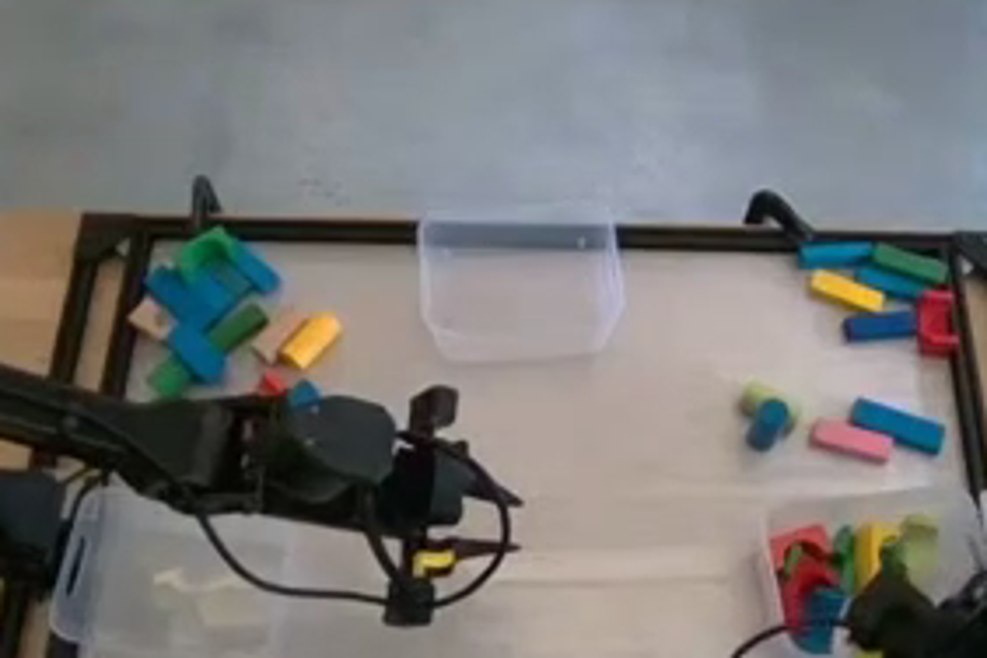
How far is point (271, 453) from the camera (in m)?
0.745
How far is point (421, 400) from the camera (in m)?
0.861
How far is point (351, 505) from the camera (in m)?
0.799
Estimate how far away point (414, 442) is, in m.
0.781
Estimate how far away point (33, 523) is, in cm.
90.2
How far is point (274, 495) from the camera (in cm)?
78.3
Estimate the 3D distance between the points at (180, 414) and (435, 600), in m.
0.223
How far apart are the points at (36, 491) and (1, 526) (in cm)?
3.9
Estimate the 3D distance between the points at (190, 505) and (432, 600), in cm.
18.3
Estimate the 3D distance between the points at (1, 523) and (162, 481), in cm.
23.2
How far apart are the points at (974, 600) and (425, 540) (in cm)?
41.3
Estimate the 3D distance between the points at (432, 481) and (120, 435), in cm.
20.8
